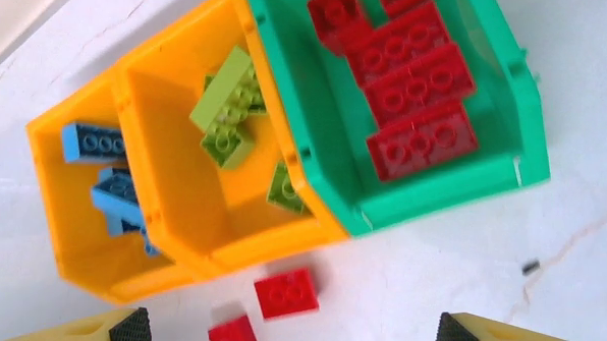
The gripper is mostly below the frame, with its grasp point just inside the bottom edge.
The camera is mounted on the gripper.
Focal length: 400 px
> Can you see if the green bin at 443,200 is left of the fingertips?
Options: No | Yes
No
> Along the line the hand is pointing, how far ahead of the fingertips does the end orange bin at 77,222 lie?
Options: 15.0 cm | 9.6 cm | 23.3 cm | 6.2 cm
23.3 cm
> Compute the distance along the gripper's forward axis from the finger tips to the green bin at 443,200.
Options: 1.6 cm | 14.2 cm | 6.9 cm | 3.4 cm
14.2 cm
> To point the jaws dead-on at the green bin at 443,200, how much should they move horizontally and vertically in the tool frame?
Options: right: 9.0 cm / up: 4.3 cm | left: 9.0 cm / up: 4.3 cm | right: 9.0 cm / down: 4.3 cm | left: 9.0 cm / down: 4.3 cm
right: 9.0 cm / down: 4.3 cm
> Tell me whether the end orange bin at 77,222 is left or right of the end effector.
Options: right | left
left
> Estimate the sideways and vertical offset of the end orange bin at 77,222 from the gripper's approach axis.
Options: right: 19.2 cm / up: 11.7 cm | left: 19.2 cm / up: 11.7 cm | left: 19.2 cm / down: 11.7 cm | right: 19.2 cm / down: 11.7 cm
left: 19.2 cm / down: 11.7 cm
